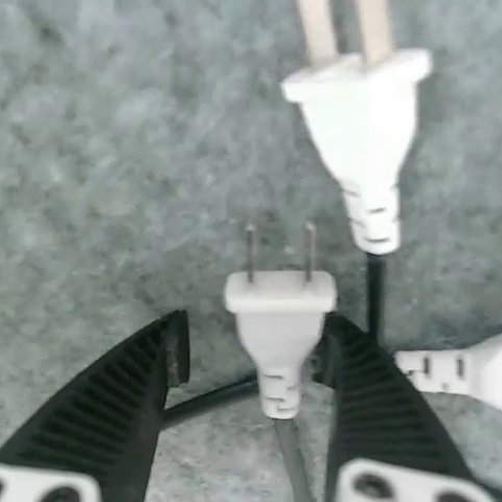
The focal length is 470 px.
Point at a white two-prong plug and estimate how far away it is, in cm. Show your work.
Position in the image: (280, 307)
Edge pixels: (239, 333), (336, 299)
Apparent size = sqrt((336 - 239)^2 + (333 - 299)^2) = 103 px
Actual size ≈ 2.3 cm
Distance = focal length * actual size / apparent size = 470 * 2.3 / 103 = 10.5 cm
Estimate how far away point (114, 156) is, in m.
0.10
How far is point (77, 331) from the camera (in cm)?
12.3
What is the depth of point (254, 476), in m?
0.14
